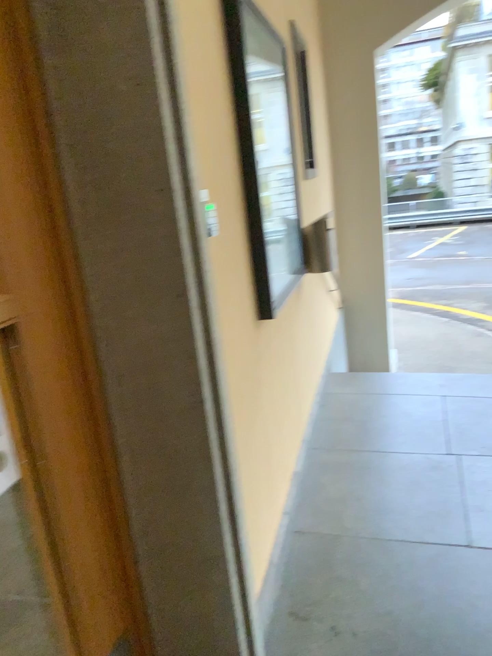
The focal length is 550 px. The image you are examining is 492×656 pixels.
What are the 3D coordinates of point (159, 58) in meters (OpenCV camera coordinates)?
(-0.17, -0.53, 1.11)

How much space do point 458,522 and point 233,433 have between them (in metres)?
1.24

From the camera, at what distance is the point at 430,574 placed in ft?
6.16

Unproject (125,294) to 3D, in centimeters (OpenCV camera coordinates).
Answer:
(-27, -6, 124)

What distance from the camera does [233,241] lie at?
65.5 inches

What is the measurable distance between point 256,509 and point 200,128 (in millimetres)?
1196

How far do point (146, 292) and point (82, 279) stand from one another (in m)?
0.14

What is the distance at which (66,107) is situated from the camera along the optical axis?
3.70 ft

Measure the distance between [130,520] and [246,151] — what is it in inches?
46.9

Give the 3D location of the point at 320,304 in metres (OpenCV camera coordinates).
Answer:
(0.45, -0.10, 3.29)

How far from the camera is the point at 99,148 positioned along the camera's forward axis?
1.15m

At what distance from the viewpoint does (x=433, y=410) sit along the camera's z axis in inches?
123

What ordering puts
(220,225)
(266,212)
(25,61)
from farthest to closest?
1. (266,212)
2. (220,225)
3. (25,61)

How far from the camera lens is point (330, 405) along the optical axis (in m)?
3.31

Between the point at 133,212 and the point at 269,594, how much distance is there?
4.29ft

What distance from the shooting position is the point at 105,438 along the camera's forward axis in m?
1.31

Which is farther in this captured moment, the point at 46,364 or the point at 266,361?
the point at 266,361

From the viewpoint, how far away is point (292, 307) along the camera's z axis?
2.53 m

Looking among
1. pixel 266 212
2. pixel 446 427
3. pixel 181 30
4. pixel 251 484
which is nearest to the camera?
pixel 181 30

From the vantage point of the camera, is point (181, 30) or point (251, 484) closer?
point (181, 30)

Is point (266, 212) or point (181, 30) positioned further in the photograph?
point (266, 212)

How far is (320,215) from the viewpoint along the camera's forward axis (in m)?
2.97

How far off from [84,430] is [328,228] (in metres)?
2.11
